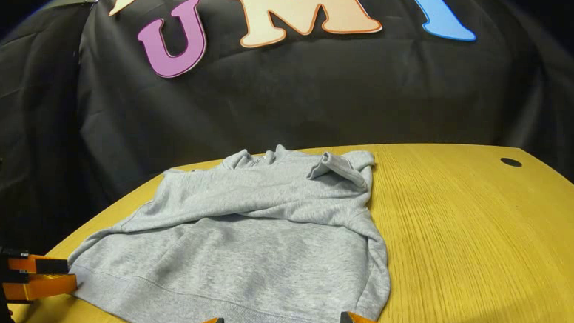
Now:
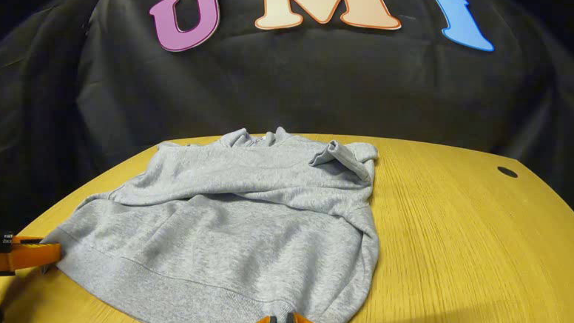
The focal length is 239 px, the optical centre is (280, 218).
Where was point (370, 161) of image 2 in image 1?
[367, 167]
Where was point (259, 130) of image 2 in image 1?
[260, 150]
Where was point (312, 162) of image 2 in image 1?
[310, 175]
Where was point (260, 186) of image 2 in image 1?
[261, 204]
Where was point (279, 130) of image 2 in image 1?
[279, 147]
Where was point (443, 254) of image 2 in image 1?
[445, 255]
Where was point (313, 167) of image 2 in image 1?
[312, 180]
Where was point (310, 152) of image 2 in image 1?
[308, 166]
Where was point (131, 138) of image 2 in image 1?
[138, 167]
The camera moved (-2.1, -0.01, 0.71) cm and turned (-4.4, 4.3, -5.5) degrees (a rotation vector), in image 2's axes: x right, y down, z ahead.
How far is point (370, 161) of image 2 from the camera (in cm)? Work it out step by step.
In image 1: (367, 167)
Lens distortion: too large to triangulate
Estimated depth ≈ 35.6 cm
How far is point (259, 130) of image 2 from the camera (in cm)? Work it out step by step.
In image 1: (260, 150)
Lens distortion: too large to triangulate
Estimated depth ≈ 64.5 cm
